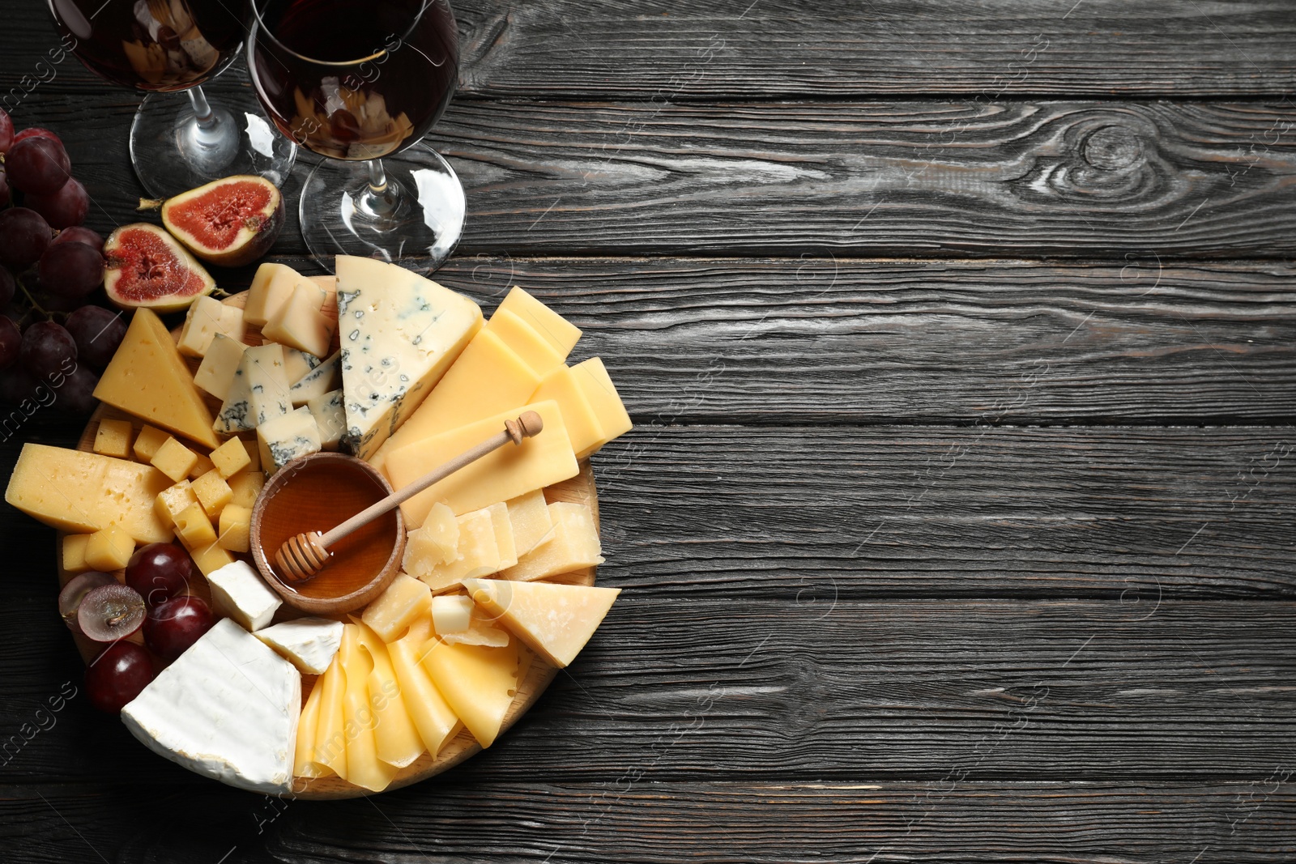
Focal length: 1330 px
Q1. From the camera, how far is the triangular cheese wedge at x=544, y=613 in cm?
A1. 61 cm

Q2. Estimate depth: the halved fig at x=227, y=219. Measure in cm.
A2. 68 cm

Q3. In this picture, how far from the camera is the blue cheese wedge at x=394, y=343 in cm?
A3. 64 cm

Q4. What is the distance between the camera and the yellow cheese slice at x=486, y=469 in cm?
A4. 63 cm

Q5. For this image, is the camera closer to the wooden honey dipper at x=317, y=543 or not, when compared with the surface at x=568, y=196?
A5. yes

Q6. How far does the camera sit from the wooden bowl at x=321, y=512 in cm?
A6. 63 cm

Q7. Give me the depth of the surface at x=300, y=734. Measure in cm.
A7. 60 cm

